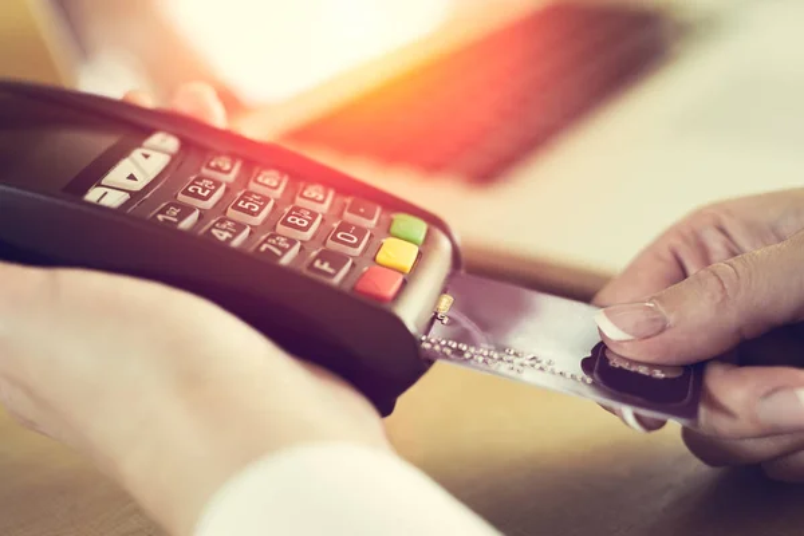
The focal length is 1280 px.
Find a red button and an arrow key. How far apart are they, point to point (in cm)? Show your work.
Red button: at (379, 283), depth ≈ 31.9 cm
Arrow key: at (126, 177), depth ≈ 33.1 cm
Difference in the image plane ≈ 7.1 cm
Depth difference = 33.1 - 31.9 = 1.2 cm
Total distance = sqrt(difference in the image plane^2 + depth difference^2) = sqrt(7.1^2 + 1.2^2) = 7.2 cm
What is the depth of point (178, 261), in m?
0.31
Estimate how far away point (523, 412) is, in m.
0.35
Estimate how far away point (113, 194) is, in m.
0.32
